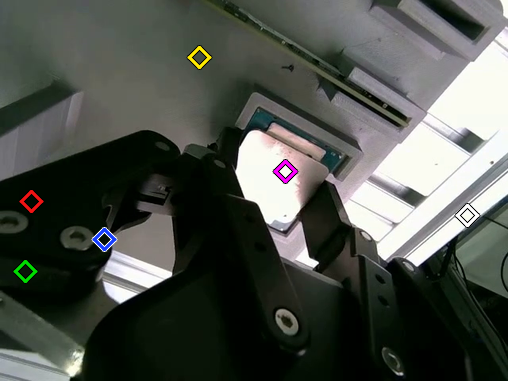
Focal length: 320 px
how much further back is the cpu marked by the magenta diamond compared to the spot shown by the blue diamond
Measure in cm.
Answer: 7.9
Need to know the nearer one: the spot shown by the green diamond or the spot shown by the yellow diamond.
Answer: spot shown by the green diamond
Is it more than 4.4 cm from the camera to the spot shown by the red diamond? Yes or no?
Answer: yes
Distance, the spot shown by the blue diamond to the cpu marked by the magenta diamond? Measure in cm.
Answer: 9.4
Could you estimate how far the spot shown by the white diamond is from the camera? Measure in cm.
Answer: 18.1
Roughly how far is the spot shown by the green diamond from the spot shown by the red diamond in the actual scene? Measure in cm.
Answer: 1.7
